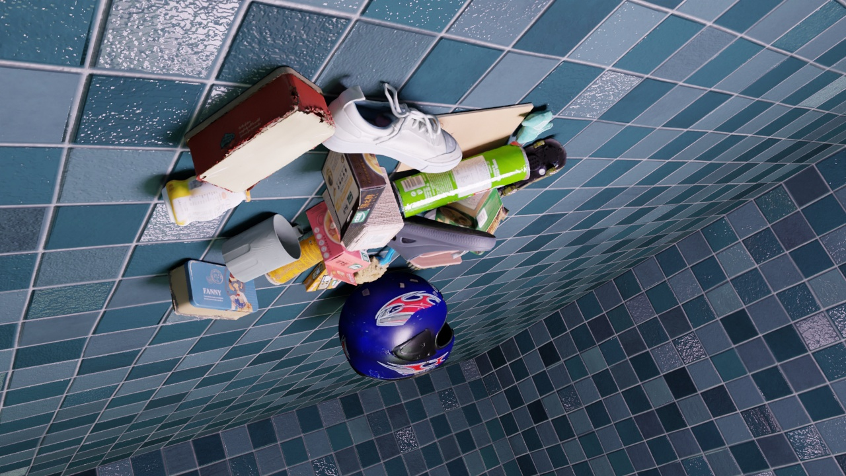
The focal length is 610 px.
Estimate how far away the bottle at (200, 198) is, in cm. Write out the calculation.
Opposite edges: (166, 207), (248, 191)
Real size across the view ≈ 11.3 cm
Size in the image = sqrt((248 - 166)^2 + (207 - 191)^2) = 84 px
Depth = focal length * real size / size in the image = 610 * 11.3 / 84 = 82.1 cm
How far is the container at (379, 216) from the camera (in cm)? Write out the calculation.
Opposite edges: (329, 187), (352, 251)
Real size across the view ≈ 11.1 cm
Size in the image = sqrt((352 - 329)^2 + (251 - 187)^2) = 68 px
Depth = focal length * real size / size in the image = 610 * 11.1 / 68 = 99.6 cm
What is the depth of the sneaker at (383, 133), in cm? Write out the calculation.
Opposite edges: (329, 111), (457, 141)
Real size across the view ≈ 18.0 cm
Size in the image = sqrt((457 - 329)^2 + (141 - 111)^2) = 131 px
Depth = focal length * real size / size in the image = 610 * 18.0 / 131 = 83.8 cm
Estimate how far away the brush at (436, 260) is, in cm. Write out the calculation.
Opposite edges: (408, 261), (464, 253)
Real size across the view ≈ 13.4 cm
Size in the image = sqrt((464 - 408)^2 + (261 - 253)^2) = 57 px
Depth = focal length * real size / size in the image = 610 * 13.4 / 57 = 143.4 cm
